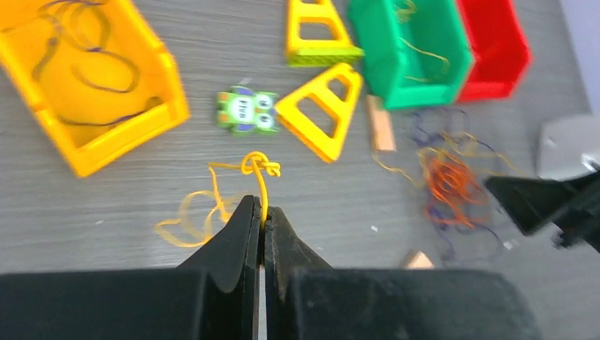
Along the camera's viewing axis, the yellow bin near [127, 131] is 34.4 cm out.
Along the camera's viewing axis, the point at [588, 22] is 78.4 cm out.
Along the camera's viewing axis, the point at [201, 73] is 43.2 cm out.
Along the camera's viewing axis, the point at [520, 263] is 58.0 cm out.
